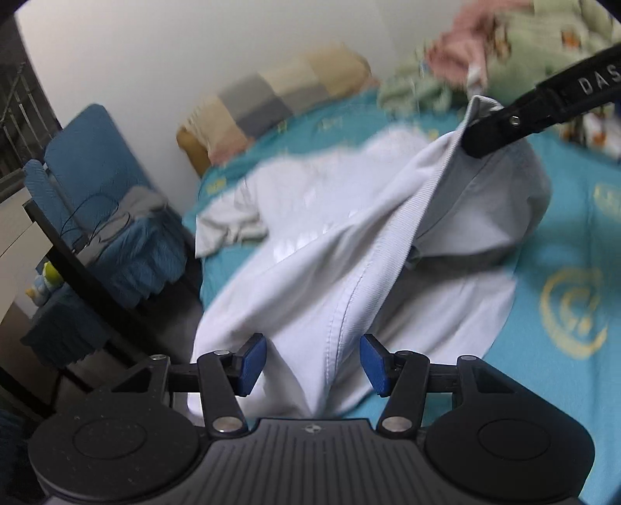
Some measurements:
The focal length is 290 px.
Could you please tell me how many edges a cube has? Twelve edges
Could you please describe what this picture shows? A robot gripper is in front of a bed where a pale garment lies on patterned bedding, with another black arm holding part of the fabric and a covered chair off to the left.
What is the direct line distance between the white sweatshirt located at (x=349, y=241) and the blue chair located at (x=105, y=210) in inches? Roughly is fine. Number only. 50
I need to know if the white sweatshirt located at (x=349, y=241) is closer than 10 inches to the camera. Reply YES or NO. YES
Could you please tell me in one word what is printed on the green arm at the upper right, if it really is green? Black
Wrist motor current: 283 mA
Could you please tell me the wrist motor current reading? The wrist motor current is 283 mA.
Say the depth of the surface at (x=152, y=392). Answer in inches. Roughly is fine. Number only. 3
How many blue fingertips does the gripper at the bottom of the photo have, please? Two blue fingertips
